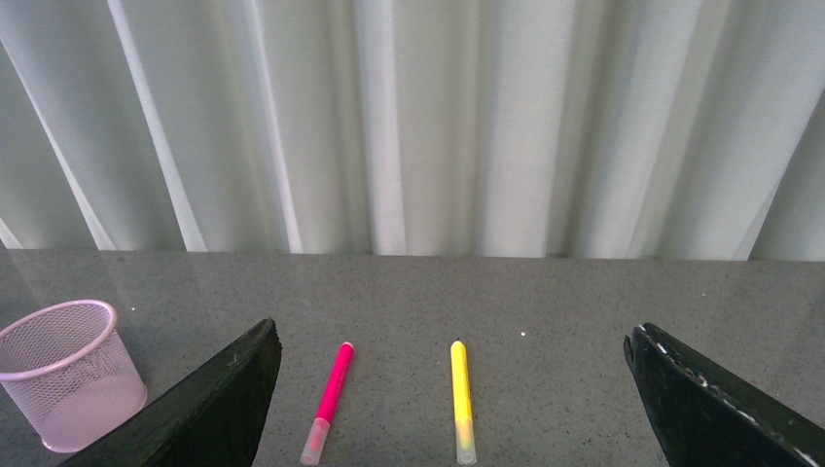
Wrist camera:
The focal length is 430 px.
If the cup seen at (68, 376) shifted slightly right in the frame, would the horizontal distance between the cup seen at (68, 376) and the pink pen seen at (329, 398) shrink?
(A) no
(B) yes
-> B
Where should a robot be, left or right of the cup seen at (68, 376), to push it away from the side edge of the picture it's nearest?
(A) right
(B) left
-> B
